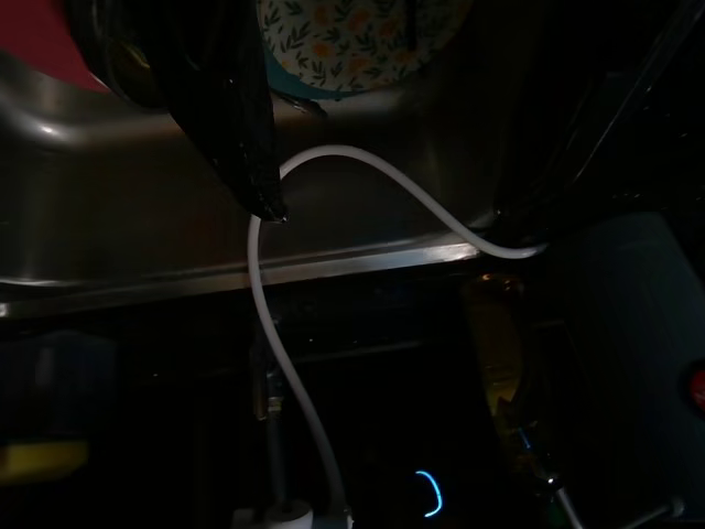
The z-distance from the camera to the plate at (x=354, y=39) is 40.4 cm.
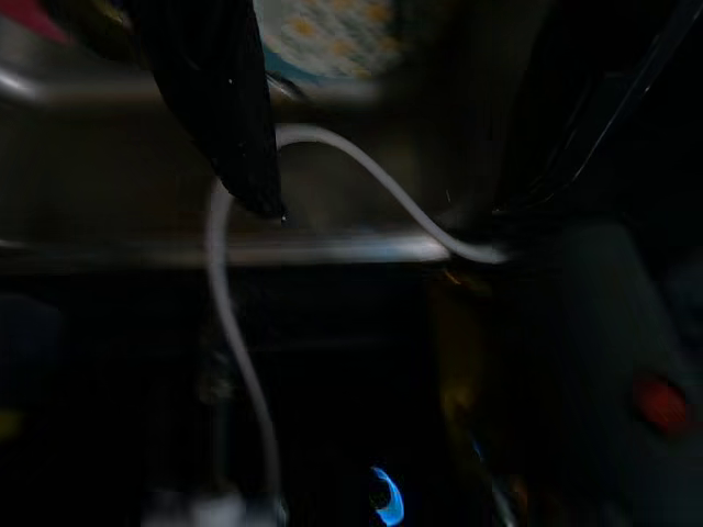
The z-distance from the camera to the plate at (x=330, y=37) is 40.8 cm.
